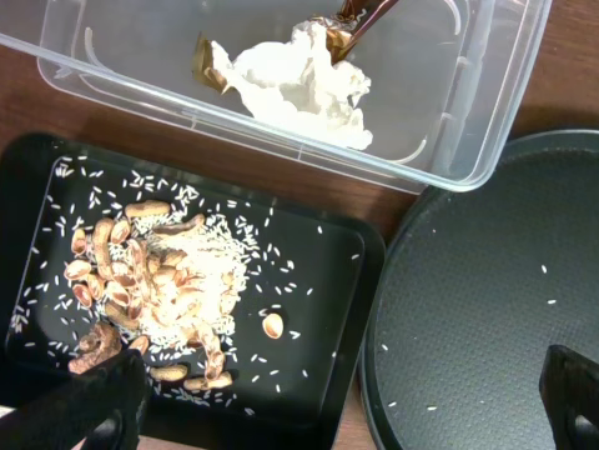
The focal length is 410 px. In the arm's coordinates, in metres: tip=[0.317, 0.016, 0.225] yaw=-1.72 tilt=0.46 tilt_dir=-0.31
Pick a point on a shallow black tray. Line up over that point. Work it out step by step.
Shallow black tray: at (4, 370)
Where the gripper would land: (323, 266)
Offset right in the image ≈ -0.239 m
Offset up in the image ≈ -0.079 m
Image right, in the arm's axes = (cos(yaw), sin(yaw)) = (cos(-1.72), sin(-1.72)) = (-0.149, -0.989)
Image up, in the arm's axes = (-sin(yaw), cos(yaw)) = (0.989, -0.149)
Move = offset right · image right + offset up · image up = -0.239 · (-0.149, -0.989) + (-0.079) · (0.989, -0.149) = (-0.043, 0.248) m
New position = tip + move = (0.317, 0.016) + (-0.043, 0.248) = (0.274, 0.264) m
Length of the move = √((-0.043)² + 0.248²) = 0.252 m
Already lined up (within 0.02 m)? 0.252 ≥ 0.02, so no
